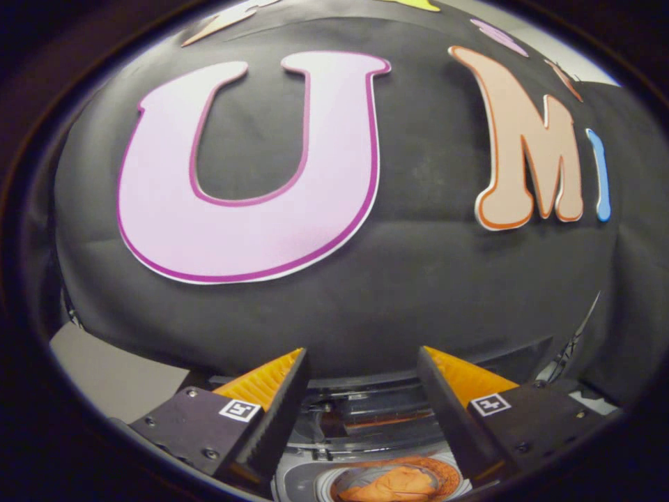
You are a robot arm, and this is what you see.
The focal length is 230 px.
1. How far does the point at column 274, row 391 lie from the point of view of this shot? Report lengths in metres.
0.092 m.
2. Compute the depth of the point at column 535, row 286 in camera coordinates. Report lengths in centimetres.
24.7 cm.
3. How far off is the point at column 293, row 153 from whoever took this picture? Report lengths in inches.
7.7 in.
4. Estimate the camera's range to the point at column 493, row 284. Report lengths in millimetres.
240 mm.
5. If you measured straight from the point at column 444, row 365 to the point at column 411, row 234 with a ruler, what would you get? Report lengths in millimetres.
148 mm.
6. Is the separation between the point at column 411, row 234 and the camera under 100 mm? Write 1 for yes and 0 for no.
0
